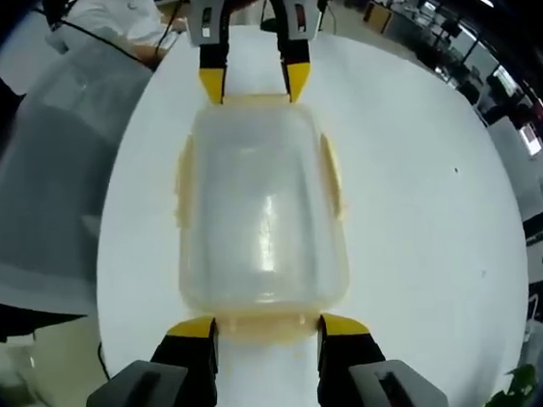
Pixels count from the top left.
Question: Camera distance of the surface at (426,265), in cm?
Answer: 20.4

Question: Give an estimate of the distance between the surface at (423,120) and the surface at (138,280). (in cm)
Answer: 56.1

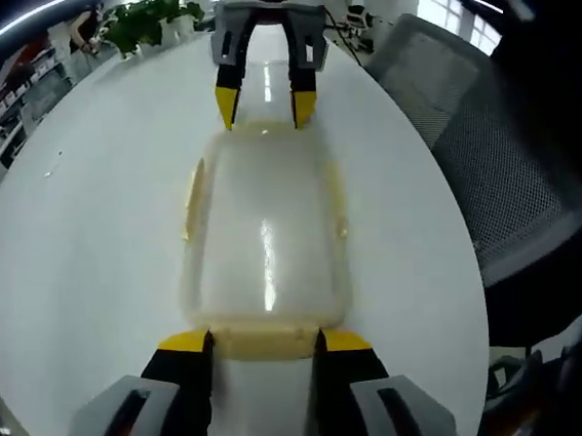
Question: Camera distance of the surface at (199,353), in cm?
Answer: 7.4

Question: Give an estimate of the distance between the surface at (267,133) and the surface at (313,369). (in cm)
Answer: 20.7

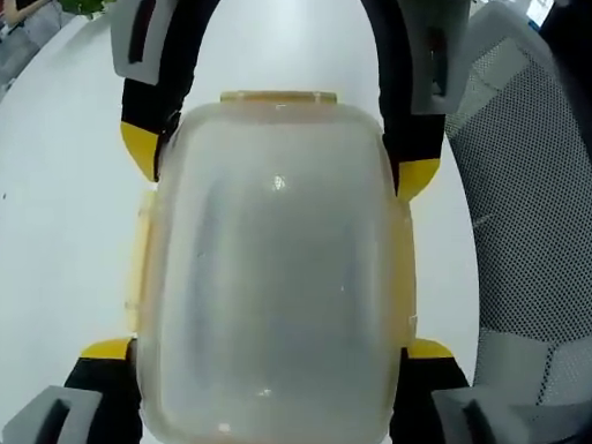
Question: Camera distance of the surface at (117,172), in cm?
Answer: 18.0

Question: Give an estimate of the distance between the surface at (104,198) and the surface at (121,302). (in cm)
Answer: 9.7

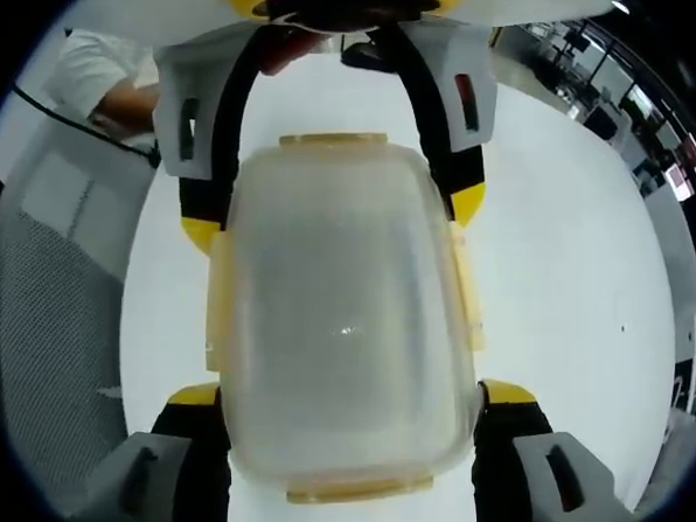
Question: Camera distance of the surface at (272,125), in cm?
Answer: 22.8

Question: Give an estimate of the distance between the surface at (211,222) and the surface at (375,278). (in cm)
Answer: 9.5

